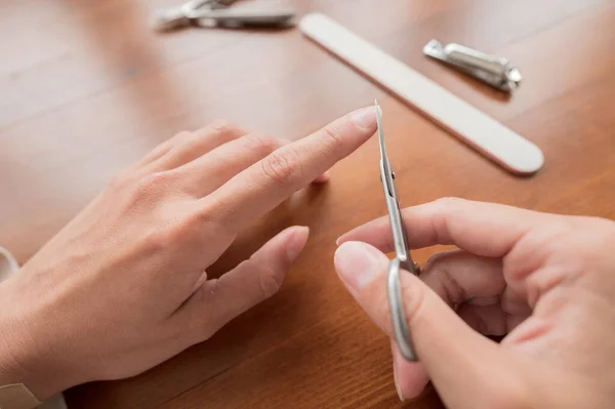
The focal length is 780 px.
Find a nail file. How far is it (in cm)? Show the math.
Location: (426, 97)
Edges: (303, 17), (539, 167)
Span in the image = √((539 - 303)² + (167 - 17)²) = 280 px
Real span ≈ 14.3 cm
Distance from the camera = focal length × real span / span in the image = 780 × 14.3 / 280 = 39.8 cm
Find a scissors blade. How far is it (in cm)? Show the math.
Location: (383, 155)
Edges: (375, 99), (390, 196)
Span in the image = √((390 - 375)² + (196 - 99)²) = 98 px
Real span ≈ 3.7 cm
Distance from the camera = focal length × real span / span in the image = 780 × 3.7 / 98 = 29.4 cm
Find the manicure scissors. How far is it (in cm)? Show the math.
Location: (400, 250)
Edges: (377, 103), (406, 359)
Span in the image = √((406 - 377)² + (359 - 103)²) = 258 px
Real span ≈ 8.8 cm
Distance from the camera = focal length × real span / span in the image = 780 × 8.8 / 258 = 26.6 cm
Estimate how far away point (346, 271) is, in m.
0.280
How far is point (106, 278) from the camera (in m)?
0.315
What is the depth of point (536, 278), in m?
0.279
